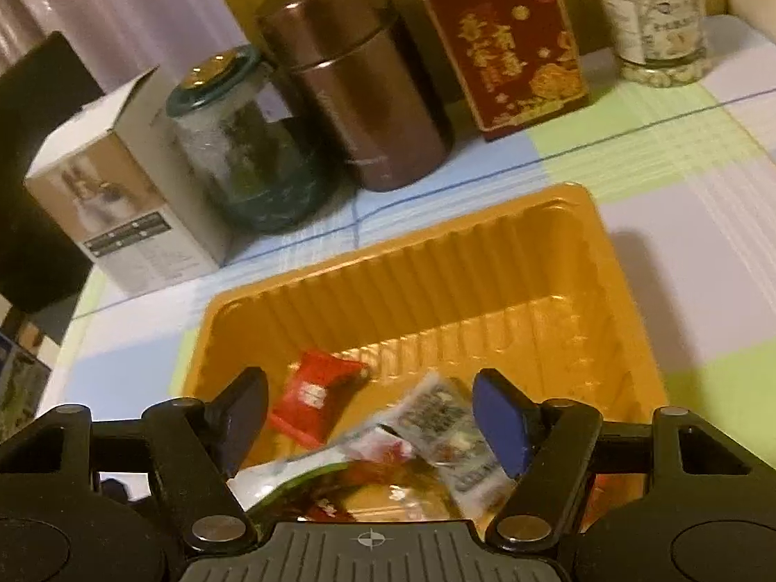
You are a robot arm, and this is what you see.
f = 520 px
(1) Please identify which of the red candy wrapper seen at <308, 411> and the white box is nearest the camera.
Solution: red candy wrapper
(2) What's the depth to the orange plastic tray seen at <519, 289>? Answer in inches. Roughly is fine.
Solution: 13
